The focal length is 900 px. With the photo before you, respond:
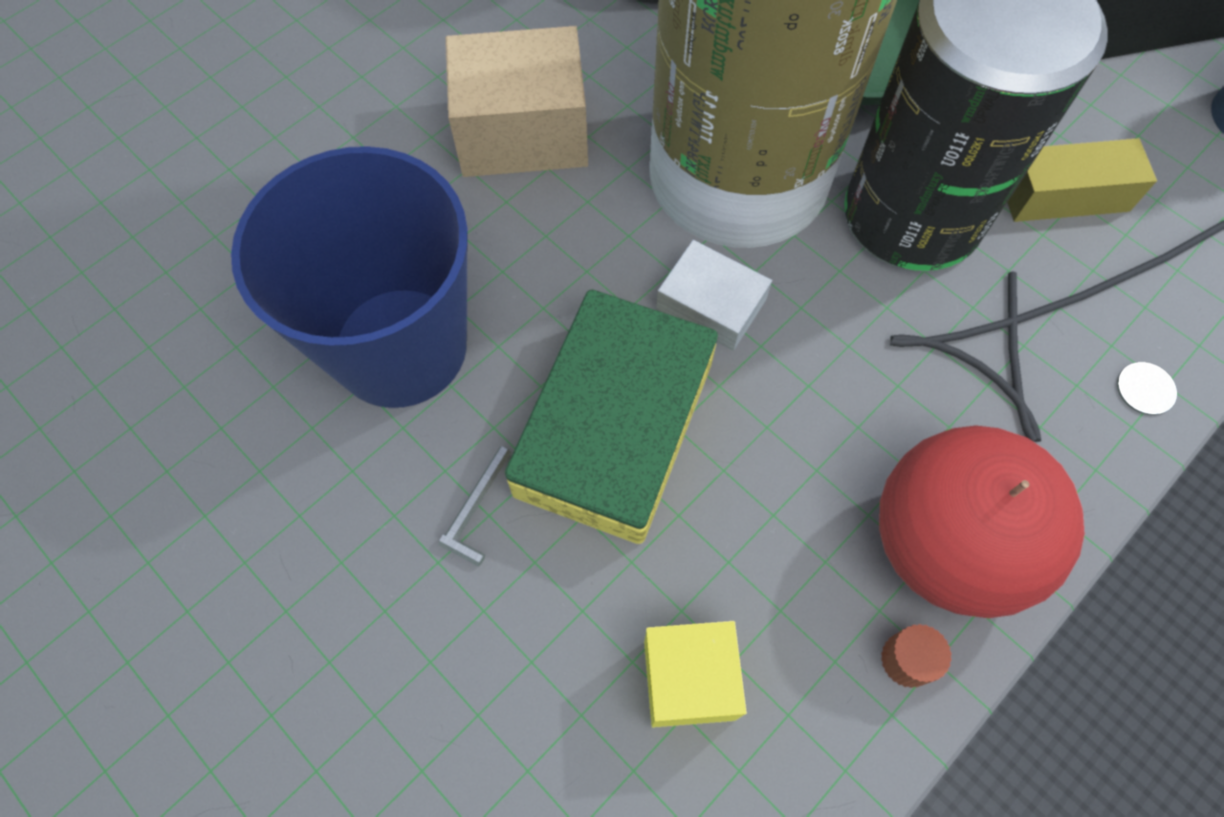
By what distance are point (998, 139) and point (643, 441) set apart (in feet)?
0.564

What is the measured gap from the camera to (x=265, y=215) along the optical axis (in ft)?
1.108

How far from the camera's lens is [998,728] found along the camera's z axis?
1.092 meters

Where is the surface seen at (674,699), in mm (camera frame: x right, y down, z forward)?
(22, 101, 312)

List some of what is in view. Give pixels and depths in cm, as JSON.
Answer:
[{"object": "block", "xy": [1083, 181], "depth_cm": 40.8}, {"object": "cap", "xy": [916, 656], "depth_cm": 33.0}]

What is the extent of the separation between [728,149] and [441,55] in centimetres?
19.0

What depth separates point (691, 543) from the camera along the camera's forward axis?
0.366 meters

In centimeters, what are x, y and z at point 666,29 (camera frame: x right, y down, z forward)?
(2.0, -14.3, 34.1)

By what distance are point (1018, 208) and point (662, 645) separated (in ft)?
0.877

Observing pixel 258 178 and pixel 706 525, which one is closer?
pixel 706 525

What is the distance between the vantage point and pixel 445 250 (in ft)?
1.207

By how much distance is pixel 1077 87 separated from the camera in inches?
12.40

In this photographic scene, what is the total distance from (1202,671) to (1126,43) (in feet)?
3.135

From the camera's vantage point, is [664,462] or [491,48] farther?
[491,48]

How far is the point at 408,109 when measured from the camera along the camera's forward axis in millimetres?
456

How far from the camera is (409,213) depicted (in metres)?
0.365

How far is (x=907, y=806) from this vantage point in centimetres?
32.7

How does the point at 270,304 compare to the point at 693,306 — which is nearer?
the point at 270,304
